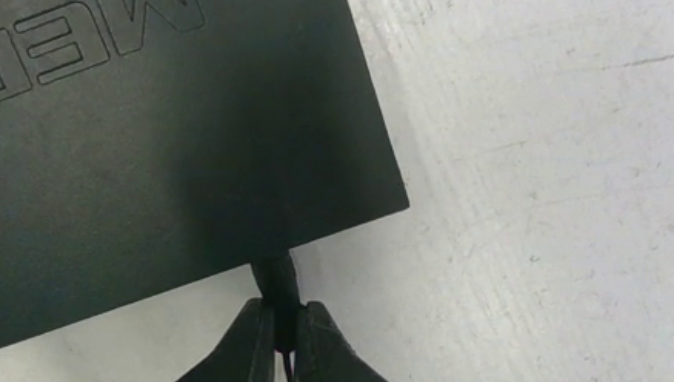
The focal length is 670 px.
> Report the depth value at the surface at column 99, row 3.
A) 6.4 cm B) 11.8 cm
B
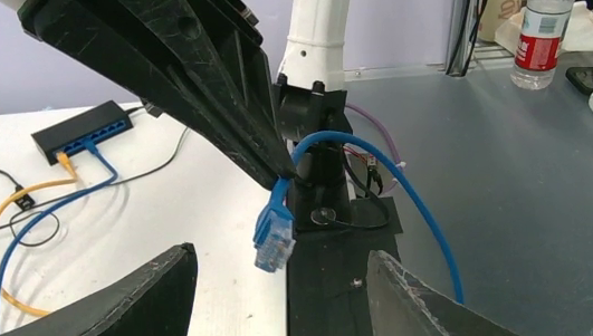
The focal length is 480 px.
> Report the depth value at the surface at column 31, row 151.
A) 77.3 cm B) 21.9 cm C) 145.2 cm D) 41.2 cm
A
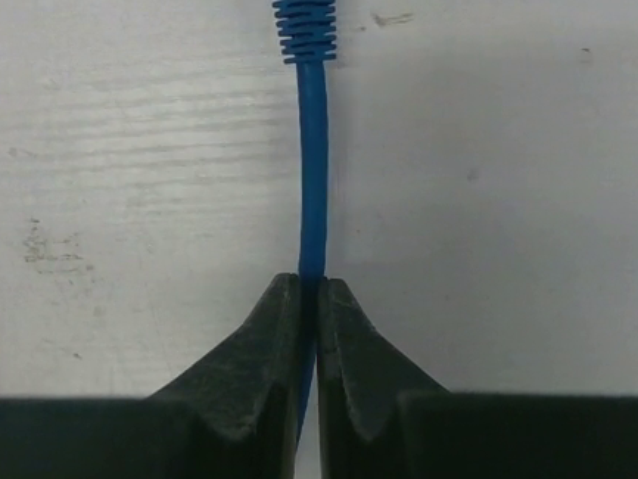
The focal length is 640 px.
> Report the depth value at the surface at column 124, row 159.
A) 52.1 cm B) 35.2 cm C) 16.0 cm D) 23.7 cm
C
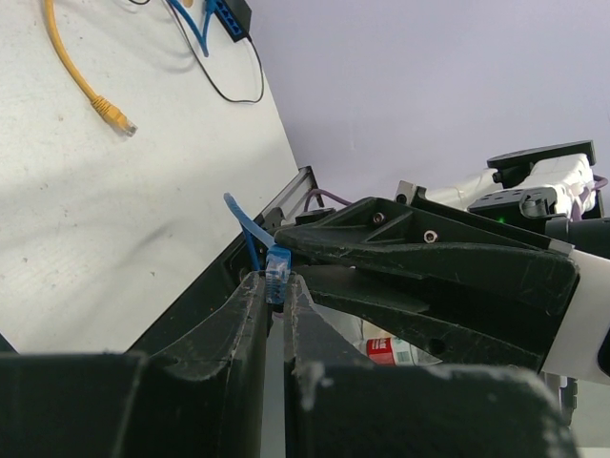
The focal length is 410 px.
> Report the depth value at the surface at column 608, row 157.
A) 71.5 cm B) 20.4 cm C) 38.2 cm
A
